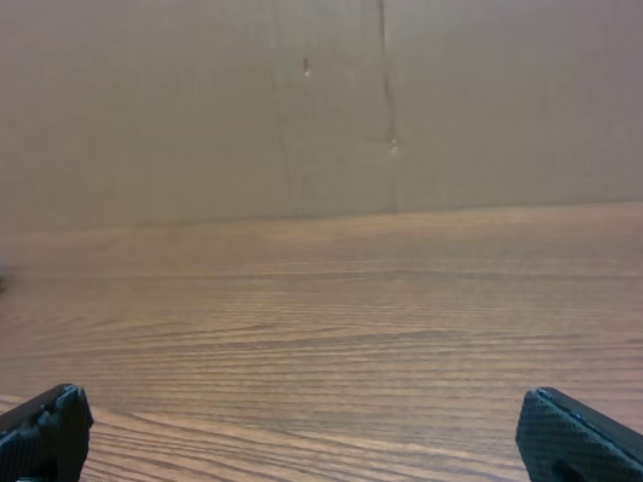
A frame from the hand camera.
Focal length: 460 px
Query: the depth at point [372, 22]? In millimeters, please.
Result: 550 mm
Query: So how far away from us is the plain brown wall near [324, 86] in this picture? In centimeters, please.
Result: 59.4 cm
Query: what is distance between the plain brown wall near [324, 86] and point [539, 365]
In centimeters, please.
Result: 41.3 cm
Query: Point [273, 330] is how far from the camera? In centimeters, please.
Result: 43.9 cm
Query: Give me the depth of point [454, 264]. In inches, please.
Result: 19.5 in
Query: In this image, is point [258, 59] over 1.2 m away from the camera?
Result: no
